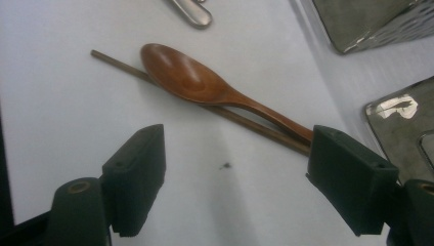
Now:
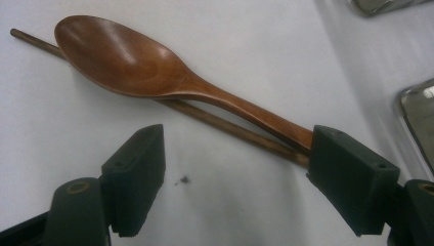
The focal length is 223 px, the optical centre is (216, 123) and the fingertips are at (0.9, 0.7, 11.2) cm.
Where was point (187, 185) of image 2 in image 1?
[228, 169]
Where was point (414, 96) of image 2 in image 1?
[373, 108]
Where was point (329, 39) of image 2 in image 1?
[317, 68]
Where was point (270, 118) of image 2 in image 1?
[286, 121]
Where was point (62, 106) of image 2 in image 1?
[131, 109]
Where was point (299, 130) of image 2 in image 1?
[305, 130]
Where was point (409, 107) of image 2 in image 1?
[371, 115]
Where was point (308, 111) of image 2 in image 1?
[307, 117]
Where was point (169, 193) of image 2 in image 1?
[215, 175]
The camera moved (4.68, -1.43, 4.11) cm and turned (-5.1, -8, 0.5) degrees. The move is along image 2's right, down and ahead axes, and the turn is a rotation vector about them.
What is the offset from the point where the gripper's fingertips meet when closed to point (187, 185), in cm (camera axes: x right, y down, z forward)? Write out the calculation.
Match in image 1: (228, 169)
Lens distortion: small
With the camera's turn undone = (228, 169) rotated by (5.1, 8, -0.5) degrees = (260, 149)
Parallax in x = 260 - 187 = 73 px
Pixels from centre = 260 - 216 = 44 px
Depth = (focal length * move right - pixels from centre * move ahead) / parallax = (223 * 4.68 - 44 * 4.11) / 73 = (1043.64 - 180.84) / 73 = 862.8 / 73 = 11.8 cm
Right of the camera = (x - centre x) * depth / focal length = (187 - 216) * 11.8 / 223 = -1.5 cm
Down from the camera = (y - centre y) * depth / focal length = (185 - 123) * 11.8 / 223 = 3.3 cm
Offset = (right, down, depth) - fingertips = (-1.5, 3.3, 11.8) - (0.9, 0.7, 11.2) = (-2.4, 2.6, 0.6) cm
Would the fingertips close on that exact spot? no
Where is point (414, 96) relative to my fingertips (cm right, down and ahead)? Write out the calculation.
Match in image 1: (373, 108)
Lens distortion: small, but the point shifts too little to triangulate reliably
Depth by eye ~ 12.3 cm
Right of the camera = (x - centre x) * depth / focal length = (414 - 216) * 12.3 / 223 = 10.9 cm
Down from the camera = (y - centre y) * depth / focal length = (96 - 123) * 12.3 / 223 = -1.5 cm
Offset = (right, down, depth) - fingertips = (10.9, -1.5, 12.3) - (0.9, 0.7, 11.2) = (10.0, -2.2, 1.1) cm
Would the fingertips close on that exact spot? no
